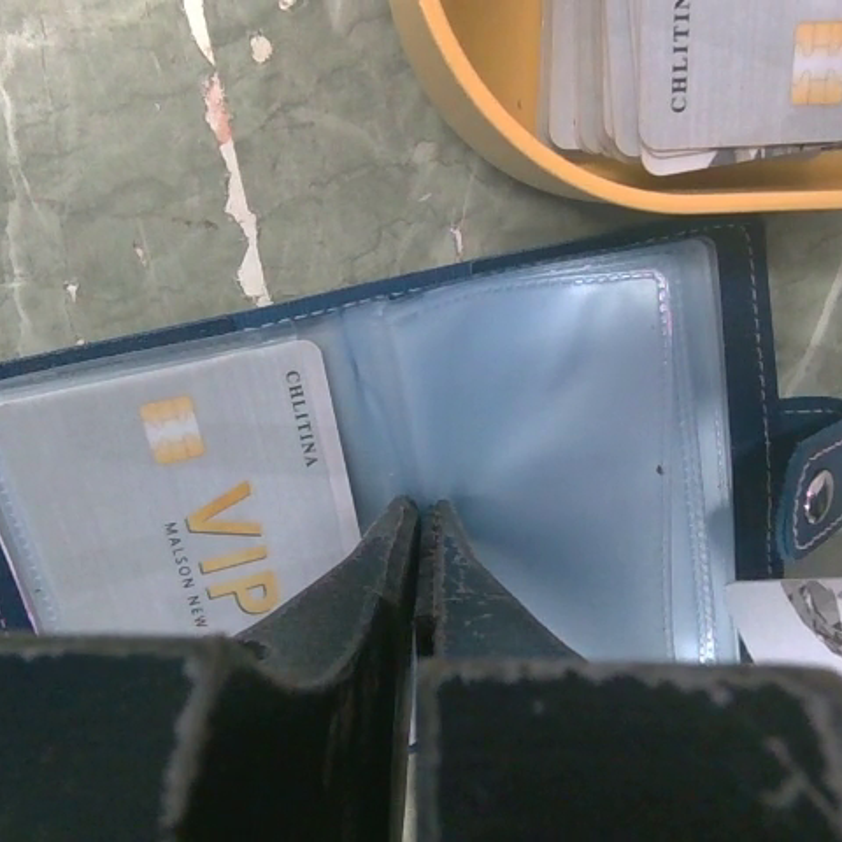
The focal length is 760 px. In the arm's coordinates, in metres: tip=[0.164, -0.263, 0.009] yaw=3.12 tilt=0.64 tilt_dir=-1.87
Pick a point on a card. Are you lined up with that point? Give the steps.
Card: pixel (158, 472)
Going straight down, the gripper lands at: (418, 503)
Gap right in the picture ≈ -0.047 m
Gap up in the picture ≈ 0.012 m
Picture right, in the arm's axes = (cos(yaw), sin(yaw)) = (cos(3.12), sin(3.12)) = (-1.000, 0.022)
Picture up, in the arm's axes = (-sin(yaw), cos(yaw)) = (-0.022, -1.000)
Move = gap right · picture right + gap up · picture up = -0.047 · (-1.000, 0.022) + 0.012 · (-0.022, -1.000) = (0.047, -0.013) m
New position = tip + move = (0.164, -0.263) + (0.047, -0.013) = (0.211, -0.276) m
Distance to move = √(0.047² + (-0.013)²) = 0.049 m
Lined up (within 0.02 m)? 0.049 ≥ 0.02, so no
